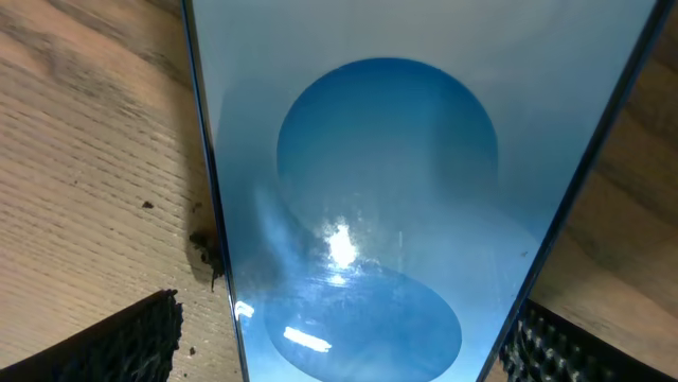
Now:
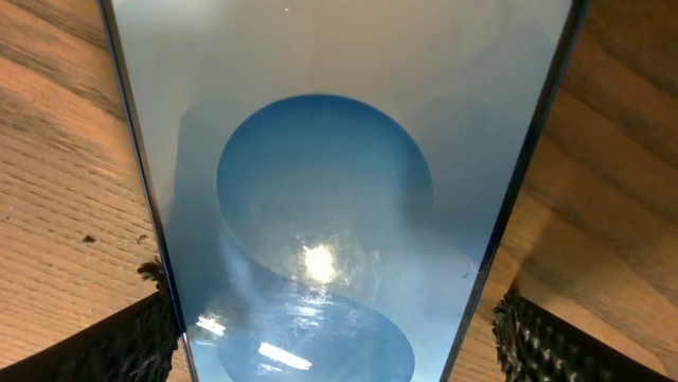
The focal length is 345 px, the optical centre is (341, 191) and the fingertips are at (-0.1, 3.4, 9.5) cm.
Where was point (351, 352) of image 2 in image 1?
[395, 327]
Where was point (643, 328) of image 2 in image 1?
out of view
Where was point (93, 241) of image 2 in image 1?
[151, 207]
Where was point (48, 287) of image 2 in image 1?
[108, 250]
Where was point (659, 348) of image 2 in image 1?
out of view
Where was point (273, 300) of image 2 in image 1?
[323, 271]
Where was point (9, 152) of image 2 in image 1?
[80, 117]
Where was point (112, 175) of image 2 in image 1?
[173, 142]
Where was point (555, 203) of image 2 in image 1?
[628, 182]
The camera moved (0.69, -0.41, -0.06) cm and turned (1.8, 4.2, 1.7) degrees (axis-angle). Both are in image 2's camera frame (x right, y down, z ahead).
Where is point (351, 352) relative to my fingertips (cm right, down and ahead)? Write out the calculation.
In image 1: (395, 327)
Lens distortion: small
Corrected for the turn = (395, 327) rotated by (-1.8, -4.2, -1.7) degrees = (374, 337)
Parallax in x = 374 - 351 = 23 px
Pixels from centre = 374 - 341 = 33 px
Depth = (focal length * move right - pixels from centre * move ahead) / parallax = (345 * 0.69 - 33 * (-0.06)) / 23 = (238.05 - (-1.98)) / 23 = 240.03 / 23 = 10.4 cm
Right of the camera = (x - centre x) * depth / focal length = (351 - 341) * 10.4 / 345 = 0.3 cm
Down from the camera = (y - centre y) * depth / focal length = (352 - 191) * 10.4 / 345 = 4.9 cm
Offset = (right, down, depth) - fingertips = (0.3, 4.9, 10.4) - (-0.1, 3.4, 9.5) = (0.4, 1.5, 0.9) cm
Would the fingertips close on that exact spot? maybe
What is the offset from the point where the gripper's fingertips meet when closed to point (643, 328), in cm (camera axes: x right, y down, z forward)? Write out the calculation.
In image 1: out of view, so can't triangulate
Estimated depth ~ 9.7 cm
Right of the camera = (x - centre x) * depth / focal length = (643 - 341) * 9.7 / 345 = 8.5 cm
Down from the camera = (y - centre y) * depth / focal length = (328 - 191) * 9.7 / 345 = 3.9 cm
Offset = (right, down, depth) - fingertips = (8.5, 3.9, 9.7) - (-0.1, 3.4, 9.5) = (8.6, 0.5, 0.2) cm
Would the fingertips close on that exact spot? no
